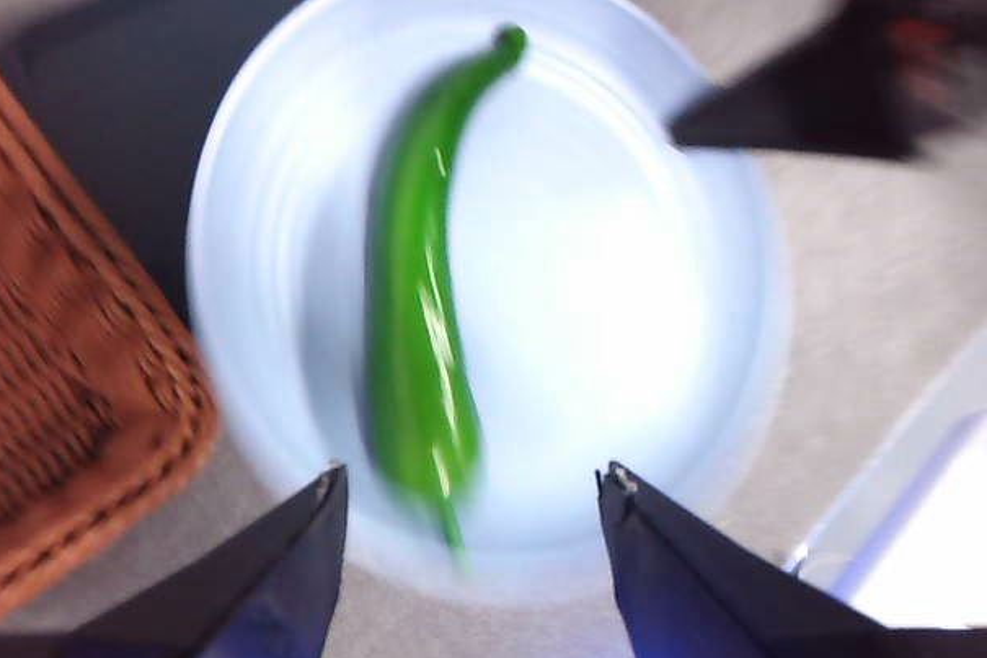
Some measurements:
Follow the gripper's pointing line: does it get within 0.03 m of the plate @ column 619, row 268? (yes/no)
no
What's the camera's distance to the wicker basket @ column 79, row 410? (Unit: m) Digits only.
0.292
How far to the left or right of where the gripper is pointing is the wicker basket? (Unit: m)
0.156 to the left
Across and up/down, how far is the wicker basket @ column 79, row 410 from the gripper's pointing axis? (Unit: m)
0.156 to the left / 0.057 down
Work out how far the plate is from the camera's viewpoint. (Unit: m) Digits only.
0.307
